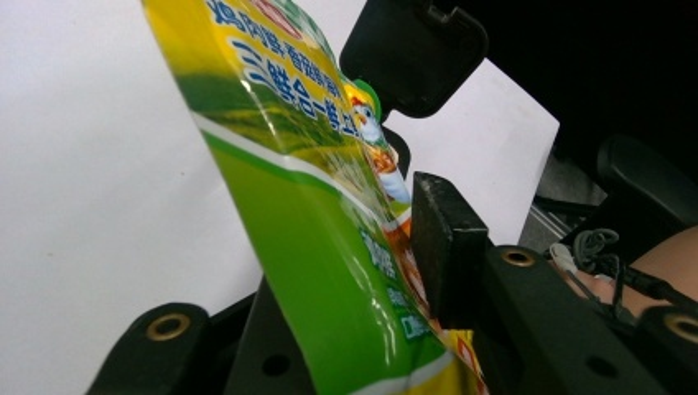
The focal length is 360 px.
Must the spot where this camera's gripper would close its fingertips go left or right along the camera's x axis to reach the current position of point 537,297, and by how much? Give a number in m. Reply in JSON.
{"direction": "right", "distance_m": 0.023}

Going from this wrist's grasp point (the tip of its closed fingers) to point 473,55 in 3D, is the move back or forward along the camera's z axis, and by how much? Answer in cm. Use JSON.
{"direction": "forward", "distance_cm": 8.7}

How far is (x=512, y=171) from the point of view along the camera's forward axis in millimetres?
400

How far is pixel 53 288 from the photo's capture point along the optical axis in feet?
0.67

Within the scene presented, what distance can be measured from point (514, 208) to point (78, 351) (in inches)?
15.00

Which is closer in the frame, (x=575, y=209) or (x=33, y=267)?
(x=33, y=267)

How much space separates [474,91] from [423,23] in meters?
0.27

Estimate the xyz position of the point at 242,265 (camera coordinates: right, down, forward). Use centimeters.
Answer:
(-7.3, 4.9, 25.0)

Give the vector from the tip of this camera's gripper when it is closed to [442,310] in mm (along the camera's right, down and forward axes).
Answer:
(12, 20, -28)

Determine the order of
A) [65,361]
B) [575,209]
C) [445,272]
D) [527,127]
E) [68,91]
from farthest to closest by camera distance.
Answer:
[575,209]
[527,127]
[68,91]
[65,361]
[445,272]

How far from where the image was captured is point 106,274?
0.714 feet

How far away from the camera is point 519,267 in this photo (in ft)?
0.24

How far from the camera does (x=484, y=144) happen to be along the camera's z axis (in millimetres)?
402

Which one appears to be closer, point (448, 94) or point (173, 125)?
point (448, 94)

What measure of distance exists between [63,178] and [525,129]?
465mm

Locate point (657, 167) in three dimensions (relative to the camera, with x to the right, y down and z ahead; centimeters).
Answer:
(33.1, -3.2, 37.7)

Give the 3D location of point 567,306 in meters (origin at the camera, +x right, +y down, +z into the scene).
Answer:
(0.038, 0.019, 0.061)

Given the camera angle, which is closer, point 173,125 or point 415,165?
point 173,125

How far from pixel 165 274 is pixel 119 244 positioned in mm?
34

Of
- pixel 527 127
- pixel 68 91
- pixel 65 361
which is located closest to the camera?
pixel 65 361

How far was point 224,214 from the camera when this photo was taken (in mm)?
260

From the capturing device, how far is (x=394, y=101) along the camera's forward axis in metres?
0.24

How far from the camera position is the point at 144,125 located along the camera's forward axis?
10.40 inches

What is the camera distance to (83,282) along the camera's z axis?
21.2 centimetres

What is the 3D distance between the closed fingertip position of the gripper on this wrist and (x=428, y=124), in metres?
0.29

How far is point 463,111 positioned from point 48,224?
39.0cm

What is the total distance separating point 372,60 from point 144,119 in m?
0.18
